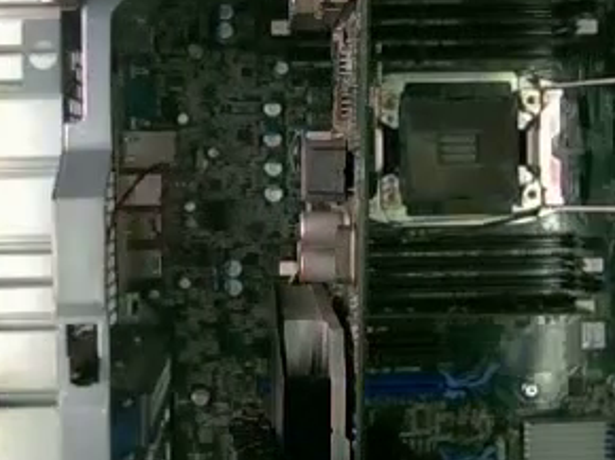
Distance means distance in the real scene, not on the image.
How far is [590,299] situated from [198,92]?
22.0 centimetres

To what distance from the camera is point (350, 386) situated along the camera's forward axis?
5.41 inches

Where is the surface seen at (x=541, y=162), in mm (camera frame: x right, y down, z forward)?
(114, -33, 410)

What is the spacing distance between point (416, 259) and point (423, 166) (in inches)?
1.82

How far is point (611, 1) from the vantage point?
415 millimetres

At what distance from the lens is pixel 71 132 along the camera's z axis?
271 millimetres

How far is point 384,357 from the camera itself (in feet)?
1.371

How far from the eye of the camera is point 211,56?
40.5cm

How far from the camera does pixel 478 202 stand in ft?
1.366

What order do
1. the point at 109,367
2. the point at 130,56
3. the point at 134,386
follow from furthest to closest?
1. the point at 130,56
2. the point at 134,386
3. the point at 109,367

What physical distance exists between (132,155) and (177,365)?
0.109m

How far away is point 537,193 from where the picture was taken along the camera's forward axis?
1.357 ft

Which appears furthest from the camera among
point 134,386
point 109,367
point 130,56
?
point 130,56

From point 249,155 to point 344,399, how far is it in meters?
0.284

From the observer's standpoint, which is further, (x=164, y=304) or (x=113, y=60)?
(x=164, y=304)

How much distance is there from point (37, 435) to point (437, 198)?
23.9 cm

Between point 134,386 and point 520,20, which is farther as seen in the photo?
point 520,20

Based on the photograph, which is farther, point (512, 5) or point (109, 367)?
point (512, 5)

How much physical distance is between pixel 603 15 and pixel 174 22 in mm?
212

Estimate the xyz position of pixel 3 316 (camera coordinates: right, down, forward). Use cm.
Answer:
(-15.8, 4.5, 42.9)

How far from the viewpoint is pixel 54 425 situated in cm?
43.2

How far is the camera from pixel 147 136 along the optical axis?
376 millimetres

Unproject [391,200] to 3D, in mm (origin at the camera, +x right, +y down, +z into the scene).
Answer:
(41, -15, 413)
